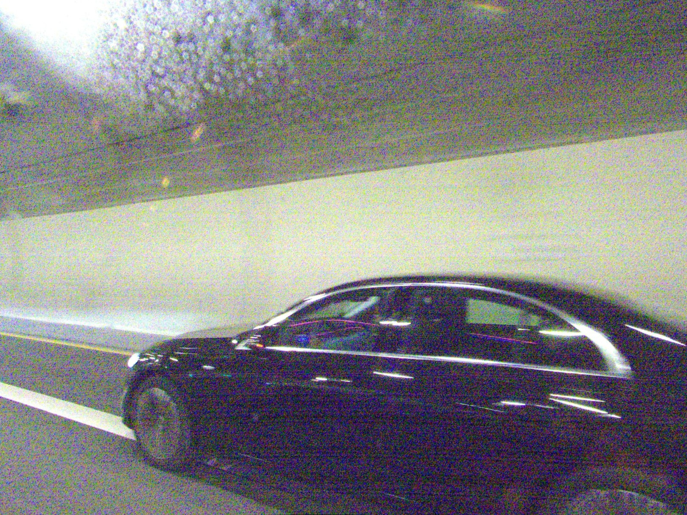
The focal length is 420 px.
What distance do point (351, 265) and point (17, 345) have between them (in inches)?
268

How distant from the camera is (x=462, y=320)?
2.53 meters

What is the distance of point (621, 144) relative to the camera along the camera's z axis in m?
5.39

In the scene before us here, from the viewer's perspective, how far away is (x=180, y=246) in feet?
30.9

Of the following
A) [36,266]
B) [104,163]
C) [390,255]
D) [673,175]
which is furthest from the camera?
[36,266]

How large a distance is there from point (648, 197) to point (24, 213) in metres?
15.1

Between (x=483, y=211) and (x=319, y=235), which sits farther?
(x=319, y=235)

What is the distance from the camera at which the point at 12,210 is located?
12.6 m

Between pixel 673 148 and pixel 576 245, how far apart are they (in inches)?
57.1

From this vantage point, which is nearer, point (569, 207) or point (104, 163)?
point (569, 207)

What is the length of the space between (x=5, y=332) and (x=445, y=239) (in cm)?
1029

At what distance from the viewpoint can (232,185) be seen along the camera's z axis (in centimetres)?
835

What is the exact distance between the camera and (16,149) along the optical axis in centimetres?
1081

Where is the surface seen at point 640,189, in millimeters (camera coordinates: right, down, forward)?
(3637, -806, 5426)

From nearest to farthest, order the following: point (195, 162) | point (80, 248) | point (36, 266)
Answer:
point (195, 162), point (80, 248), point (36, 266)

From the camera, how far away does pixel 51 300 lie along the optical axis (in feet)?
39.0

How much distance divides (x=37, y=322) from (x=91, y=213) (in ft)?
11.0

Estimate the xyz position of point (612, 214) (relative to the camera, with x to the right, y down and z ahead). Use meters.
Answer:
(3.42, -0.52, 5.60)

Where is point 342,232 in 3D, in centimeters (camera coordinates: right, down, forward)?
(-2, -42, 745)

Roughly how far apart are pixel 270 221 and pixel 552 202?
4.81 m

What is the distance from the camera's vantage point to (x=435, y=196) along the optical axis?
21.6 feet

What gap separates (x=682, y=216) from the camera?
528 cm

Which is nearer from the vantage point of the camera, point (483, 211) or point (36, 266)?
point (483, 211)
